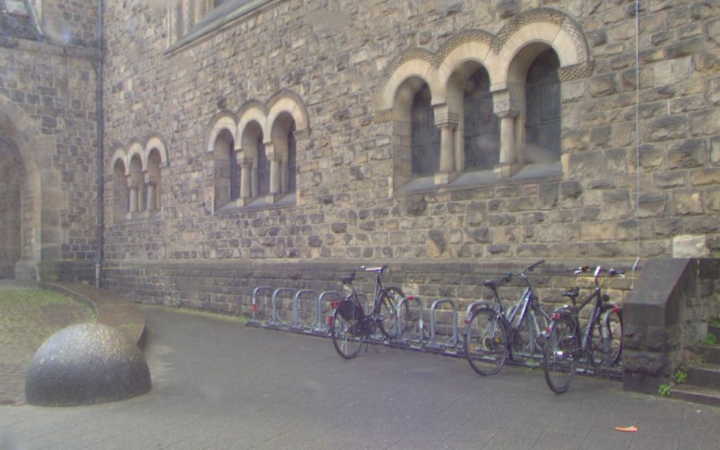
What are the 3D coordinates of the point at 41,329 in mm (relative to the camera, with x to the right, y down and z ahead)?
(-5359, 1692, 11824)

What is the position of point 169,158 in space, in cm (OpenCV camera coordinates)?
(-446, -149, 1685)

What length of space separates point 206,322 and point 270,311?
48.1 inches

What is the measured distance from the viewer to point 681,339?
23.2 ft

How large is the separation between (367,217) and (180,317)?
4.90 metres

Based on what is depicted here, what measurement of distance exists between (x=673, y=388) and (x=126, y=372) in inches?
202

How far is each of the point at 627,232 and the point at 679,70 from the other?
1.72 meters

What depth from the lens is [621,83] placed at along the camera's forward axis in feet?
28.8

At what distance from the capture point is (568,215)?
919cm

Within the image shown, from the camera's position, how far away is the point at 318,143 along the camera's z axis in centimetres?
1283

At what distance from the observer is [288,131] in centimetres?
1404

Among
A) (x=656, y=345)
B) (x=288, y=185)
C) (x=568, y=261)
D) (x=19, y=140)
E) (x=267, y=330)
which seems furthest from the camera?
(x=19, y=140)

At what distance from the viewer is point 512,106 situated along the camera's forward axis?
9989 millimetres

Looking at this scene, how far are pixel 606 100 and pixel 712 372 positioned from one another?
328 centimetres

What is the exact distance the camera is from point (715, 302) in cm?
759

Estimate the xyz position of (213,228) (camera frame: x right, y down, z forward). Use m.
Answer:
(-3.11, 0.07, 15.32)

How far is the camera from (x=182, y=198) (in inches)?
644

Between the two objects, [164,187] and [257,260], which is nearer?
[257,260]

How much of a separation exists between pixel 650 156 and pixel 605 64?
1.20 metres

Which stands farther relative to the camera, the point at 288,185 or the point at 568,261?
the point at 288,185

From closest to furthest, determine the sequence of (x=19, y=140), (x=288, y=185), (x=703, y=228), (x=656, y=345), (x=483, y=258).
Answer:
(x=656, y=345) → (x=703, y=228) → (x=483, y=258) → (x=288, y=185) → (x=19, y=140)

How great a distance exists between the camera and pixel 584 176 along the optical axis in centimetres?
906

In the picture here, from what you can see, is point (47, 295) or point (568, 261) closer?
point (568, 261)
